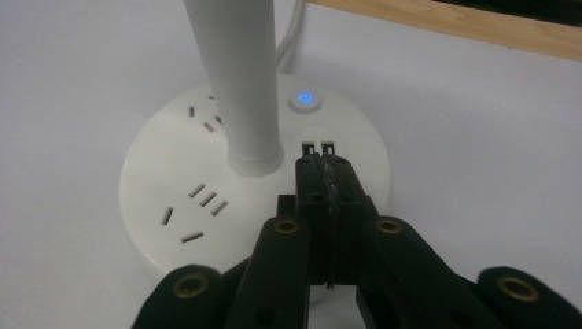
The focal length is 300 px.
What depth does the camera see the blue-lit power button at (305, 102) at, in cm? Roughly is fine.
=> I'd estimate 14 centimeters.
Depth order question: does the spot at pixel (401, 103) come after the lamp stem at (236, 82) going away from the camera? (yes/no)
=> Yes.
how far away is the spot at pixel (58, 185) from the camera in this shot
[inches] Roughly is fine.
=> 6 inches or so.
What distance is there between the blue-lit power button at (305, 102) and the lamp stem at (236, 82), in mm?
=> 73 millimeters
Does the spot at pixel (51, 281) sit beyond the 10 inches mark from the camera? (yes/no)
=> No.
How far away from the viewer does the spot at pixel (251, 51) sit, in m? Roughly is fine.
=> It's roughly 0.07 meters from the lens.
